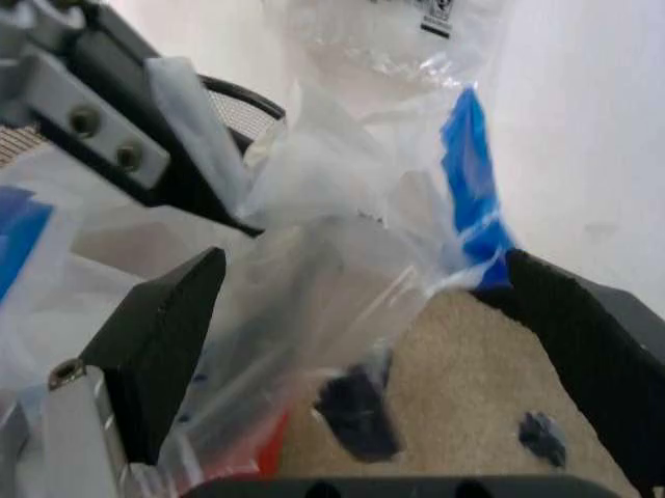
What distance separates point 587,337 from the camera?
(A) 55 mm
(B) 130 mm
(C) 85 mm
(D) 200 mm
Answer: C
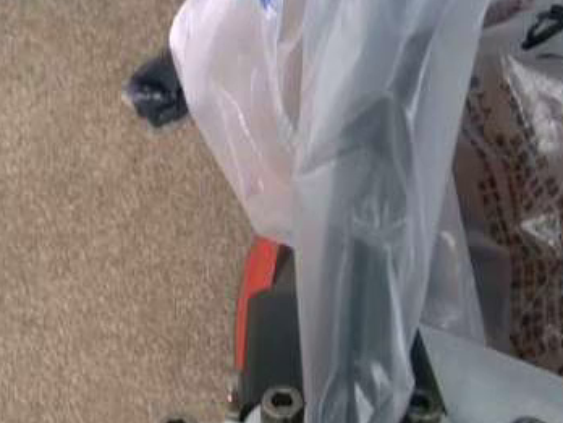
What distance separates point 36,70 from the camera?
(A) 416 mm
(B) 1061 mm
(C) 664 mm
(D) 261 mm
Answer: A
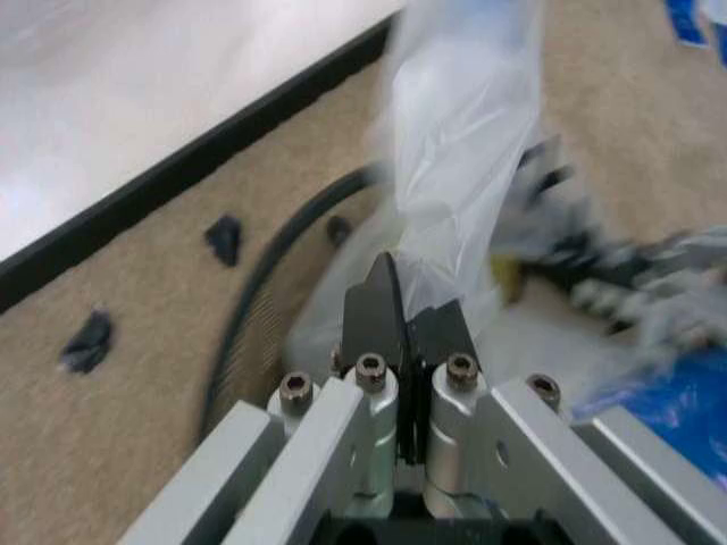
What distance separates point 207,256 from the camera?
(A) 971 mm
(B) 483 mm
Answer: B
